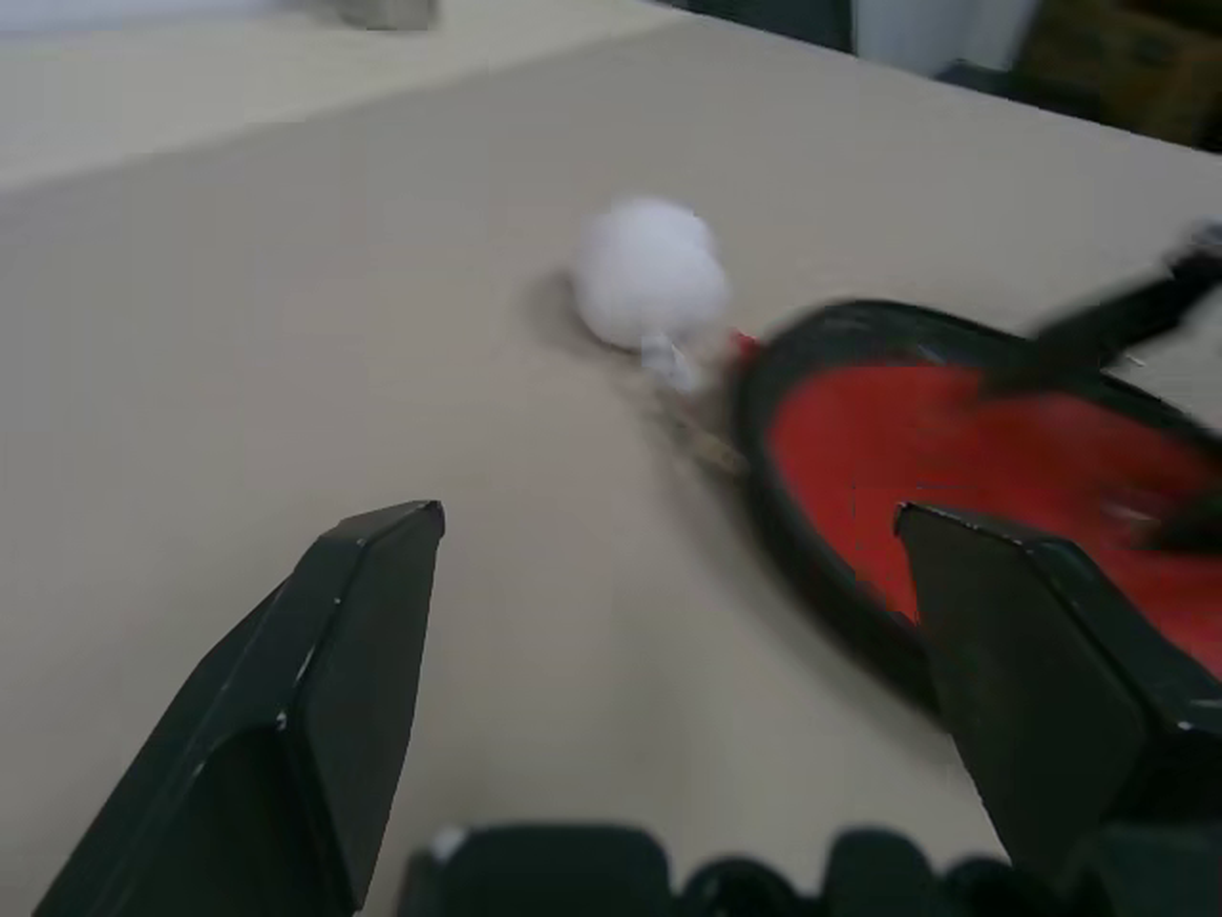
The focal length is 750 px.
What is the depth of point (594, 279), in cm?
27.2
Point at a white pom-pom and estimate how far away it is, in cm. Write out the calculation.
Position in the image: (646, 272)
Endpoints: (577, 294), (715, 250)
Span in pixels = √((715 − 577)² + (294 − 250)²) = 145 px
Actual span ≈ 5.4 cm
Distance from the camera = focal length × actual span / span in pixels = 750 × 5.4 / 145 = 27.9 cm
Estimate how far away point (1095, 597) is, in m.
0.07
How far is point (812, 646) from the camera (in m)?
0.19
